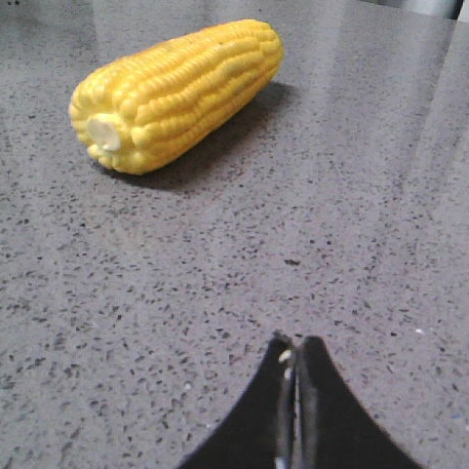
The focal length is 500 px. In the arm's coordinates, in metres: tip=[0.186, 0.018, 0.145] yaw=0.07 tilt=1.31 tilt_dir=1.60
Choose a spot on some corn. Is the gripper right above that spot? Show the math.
Corn: at (177, 92)
Spot straight below the gripper: (282, 462)
Gap right in the picture ≈ -0.053 m
Gap up in the picture ≈ 0.143 m
Picture right, in the arm's axes = (cos(yaw), sin(yaw)) = (cos(0.07), sin(0.07)) = (0.998, 0.070)
Picture up, in the arm's axes = (-sin(yaw), cos(yaw)) = (-0.070, 0.998)
Move = gap right · picture right + gap up · picture up = -0.053 · (0.998, 0.070) + 0.143 · (-0.070, 0.998) = (-0.063, 0.139) m
Goal = tip + move = (0.186, 0.018) + (-0.063, 0.139) = (0.123, 0.157) m
Length of the move = √((-0.063)² + 0.139²) = 0.153 m
Lined up (within 0.02 m)? 0.153 ≥ 0.02, so no
